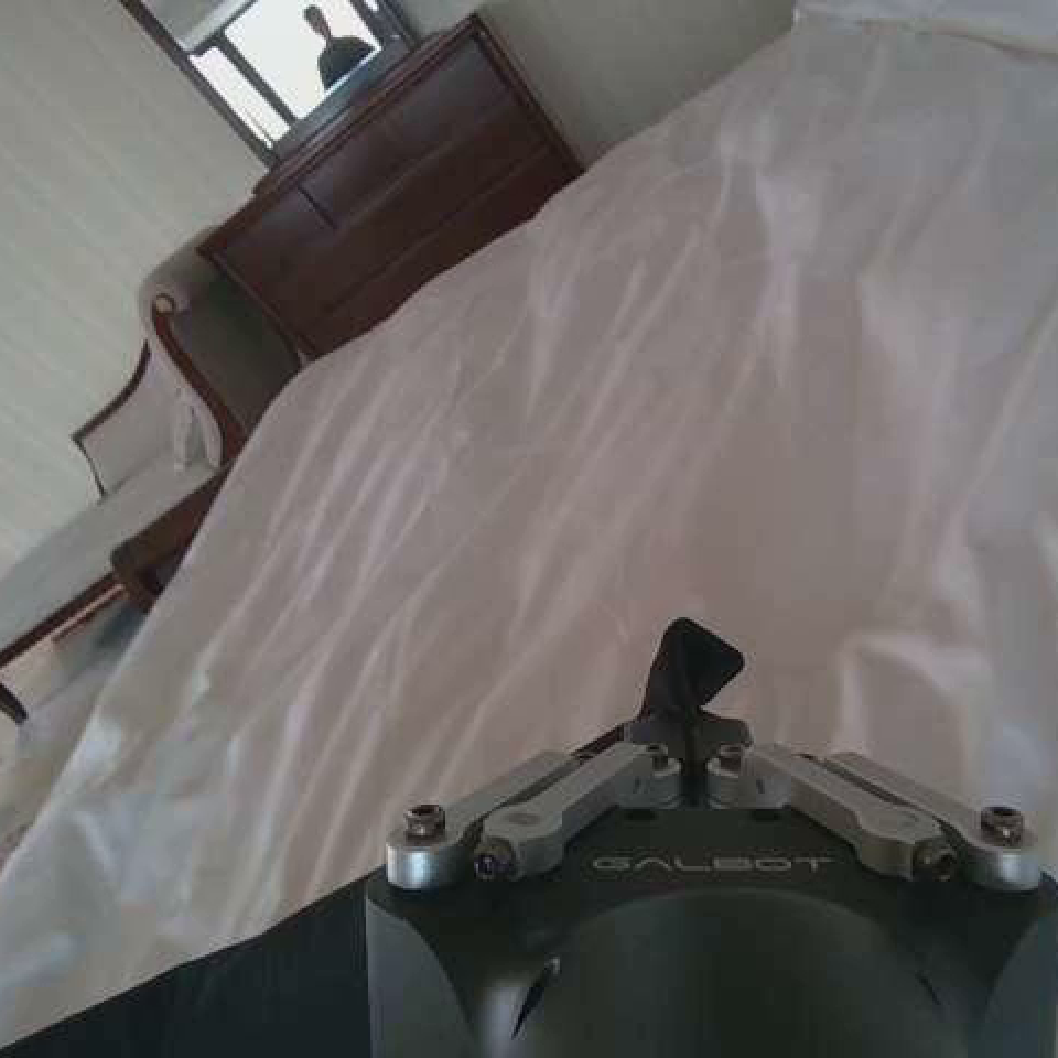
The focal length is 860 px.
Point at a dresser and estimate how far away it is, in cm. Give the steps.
Position in the image: (446, 155)
Edge pixels: (253, 297), (528, 91)
Size in pixels = sqrt((528 - 253)^2 + (297 - 91)^2) = 344 px
True size ≈ 111.4 cm
Depth = focal length * true size / size in pixels = 860 * 111.4 / 344 = 278.5 cm
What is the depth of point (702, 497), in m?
0.539
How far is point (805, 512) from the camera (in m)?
0.487
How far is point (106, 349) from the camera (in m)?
3.322
